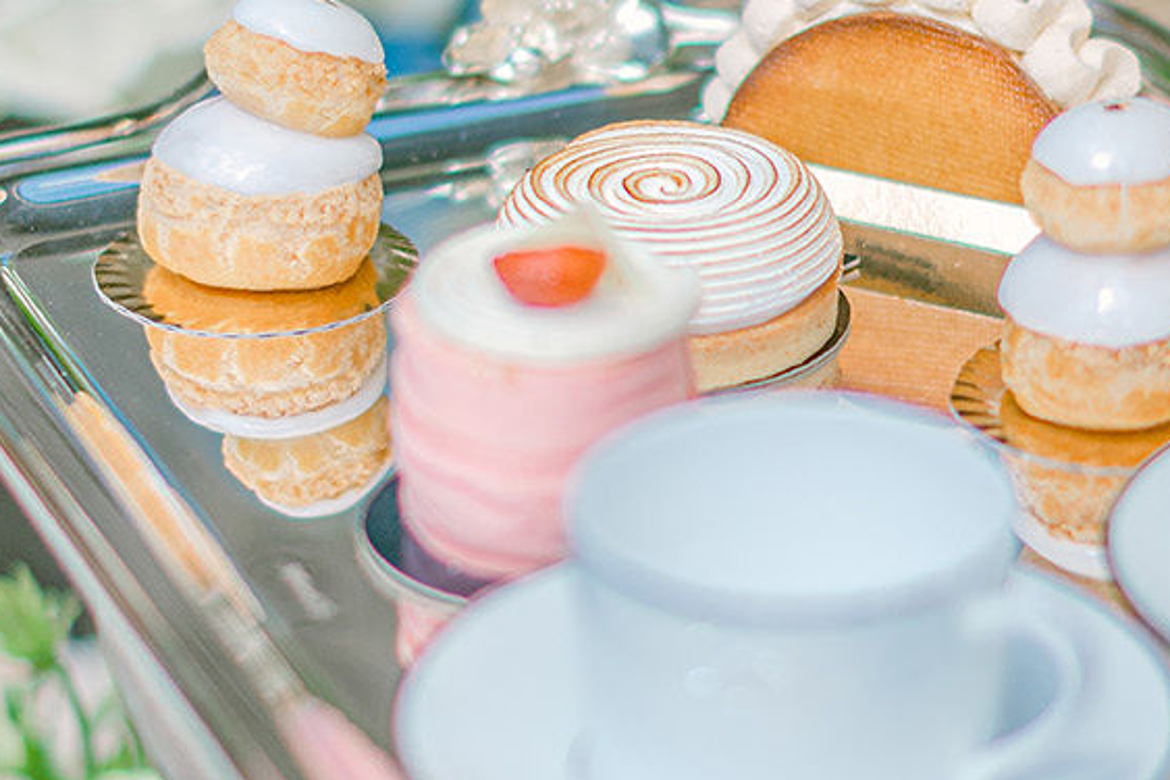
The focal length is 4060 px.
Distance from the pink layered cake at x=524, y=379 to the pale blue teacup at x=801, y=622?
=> Close to 11.4 centimeters.
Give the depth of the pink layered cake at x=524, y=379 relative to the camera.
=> That's 79.5 centimeters.
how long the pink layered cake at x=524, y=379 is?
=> It comes to about 7.5 centimeters.
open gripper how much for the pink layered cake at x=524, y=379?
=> The pink layered cake at x=524, y=379: about 4.8 centimeters.
